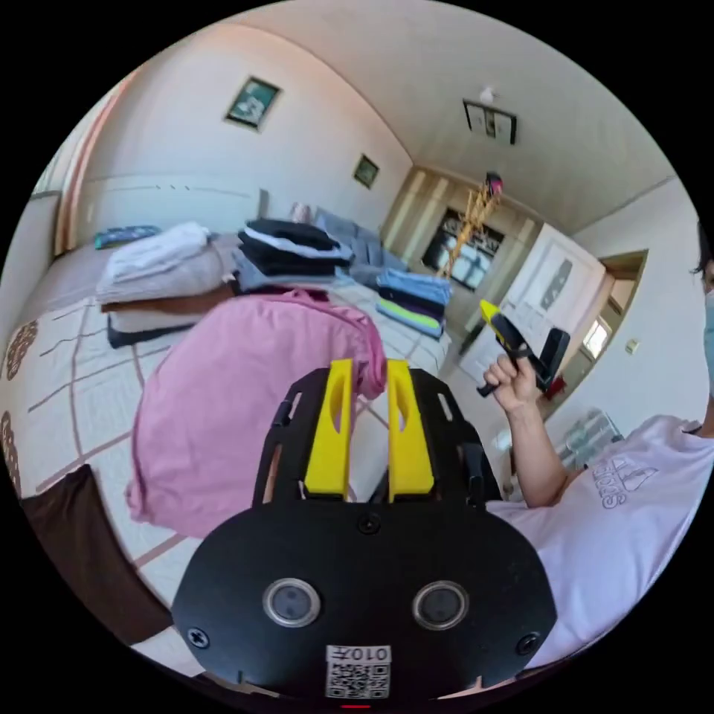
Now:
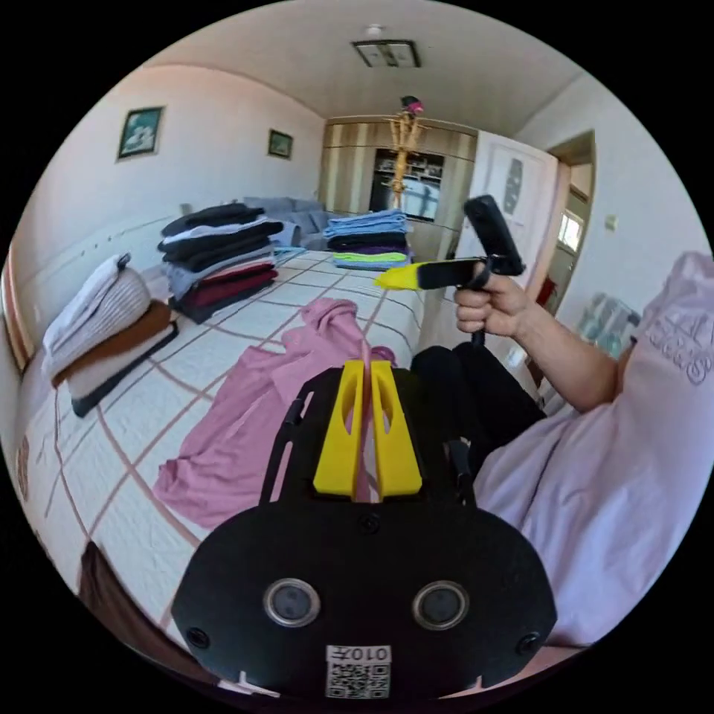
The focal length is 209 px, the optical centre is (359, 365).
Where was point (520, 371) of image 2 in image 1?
[501, 457]
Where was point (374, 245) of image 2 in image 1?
[416, 304]
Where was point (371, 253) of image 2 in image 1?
[410, 311]
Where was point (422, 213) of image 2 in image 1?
[466, 279]
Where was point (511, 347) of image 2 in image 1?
[502, 429]
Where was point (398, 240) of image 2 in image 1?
[437, 309]
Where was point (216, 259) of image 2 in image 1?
[287, 272]
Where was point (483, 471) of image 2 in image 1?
hidden
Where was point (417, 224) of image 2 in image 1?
[458, 289]
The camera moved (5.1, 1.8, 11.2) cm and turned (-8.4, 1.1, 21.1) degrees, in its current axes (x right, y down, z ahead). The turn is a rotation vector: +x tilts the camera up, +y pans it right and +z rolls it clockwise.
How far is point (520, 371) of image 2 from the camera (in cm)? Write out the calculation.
In image 1: (501, 457)
Lens distortion: too large to triangulate
Depth ≈ 152.7 cm
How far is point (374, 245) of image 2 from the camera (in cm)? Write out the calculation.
In image 1: (416, 304)
Lens distortion: too large to triangulate
Depth ≈ 92.2 cm
